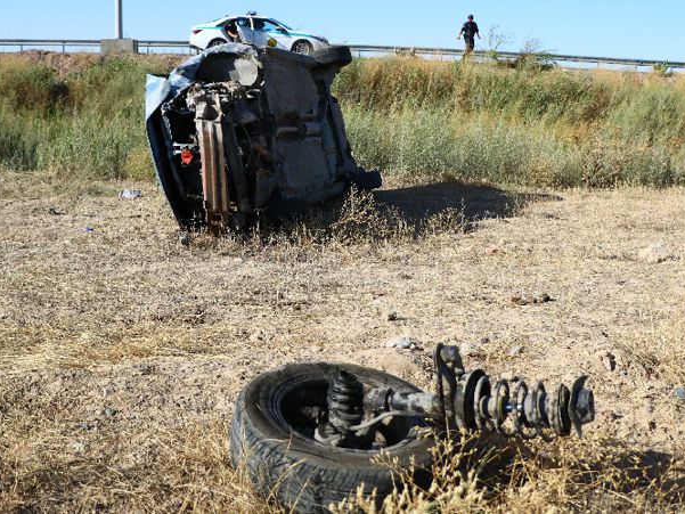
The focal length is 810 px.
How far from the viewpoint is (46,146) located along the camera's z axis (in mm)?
12892

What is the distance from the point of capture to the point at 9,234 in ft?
25.9

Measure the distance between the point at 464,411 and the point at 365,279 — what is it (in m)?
3.65

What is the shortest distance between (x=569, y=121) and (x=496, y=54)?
267cm

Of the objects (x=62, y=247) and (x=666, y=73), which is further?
(x=666, y=73)

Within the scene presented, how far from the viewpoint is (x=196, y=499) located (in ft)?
10.3

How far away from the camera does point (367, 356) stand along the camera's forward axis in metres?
4.47

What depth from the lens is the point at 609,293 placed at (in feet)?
20.0

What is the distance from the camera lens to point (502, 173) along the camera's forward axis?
40.8 ft

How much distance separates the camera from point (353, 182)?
9459 mm

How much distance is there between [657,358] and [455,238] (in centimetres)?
374

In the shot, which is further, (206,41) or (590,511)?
(206,41)

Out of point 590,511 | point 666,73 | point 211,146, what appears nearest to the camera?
point 590,511

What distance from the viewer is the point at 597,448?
3.40 metres

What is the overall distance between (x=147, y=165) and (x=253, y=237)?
4.54 m

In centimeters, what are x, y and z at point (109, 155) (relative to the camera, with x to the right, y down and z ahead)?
(-343, -150, 1185)

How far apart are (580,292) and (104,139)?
27.3 feet

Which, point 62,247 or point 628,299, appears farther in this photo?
point 62,247

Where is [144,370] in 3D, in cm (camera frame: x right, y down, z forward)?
(-106, 61, 430)

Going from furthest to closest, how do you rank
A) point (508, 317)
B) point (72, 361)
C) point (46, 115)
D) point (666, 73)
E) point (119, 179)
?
1. point (666, 73)
2. point (46, 115)
3. point (119, 179)
4. point (508, 317)
5. point (72, 361)

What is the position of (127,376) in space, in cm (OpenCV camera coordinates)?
(-113, 63, 422)

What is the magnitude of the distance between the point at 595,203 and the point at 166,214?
5.55 m

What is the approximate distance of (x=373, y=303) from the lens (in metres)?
5.76
